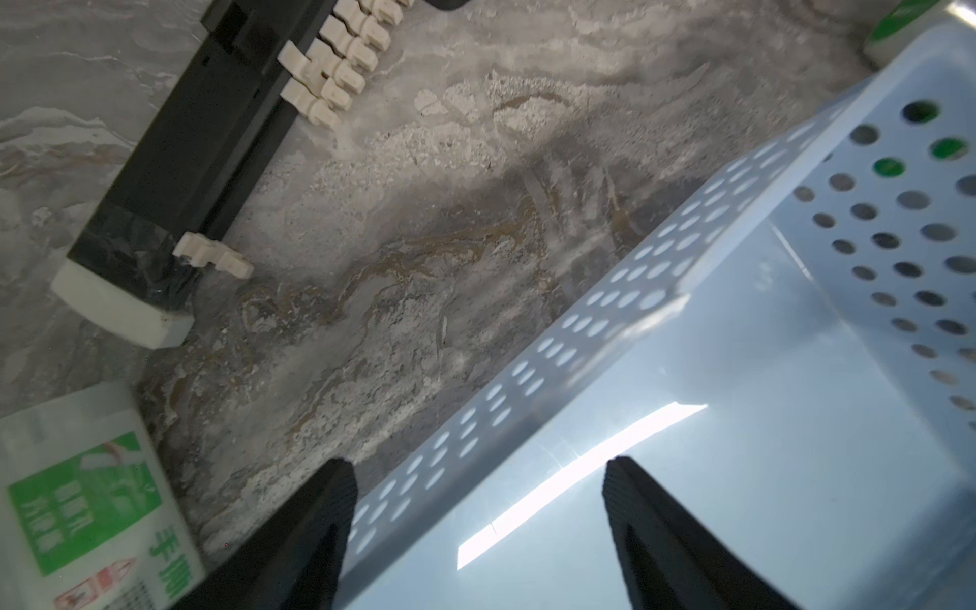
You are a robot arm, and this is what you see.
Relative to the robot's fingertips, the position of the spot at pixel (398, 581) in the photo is lower.
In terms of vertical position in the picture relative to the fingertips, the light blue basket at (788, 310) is further up.
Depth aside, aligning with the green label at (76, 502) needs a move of 15 cm to the left and 3 cm down.
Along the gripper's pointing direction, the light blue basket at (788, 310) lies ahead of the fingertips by 9 cm.
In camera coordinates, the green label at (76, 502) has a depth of 13 cm.
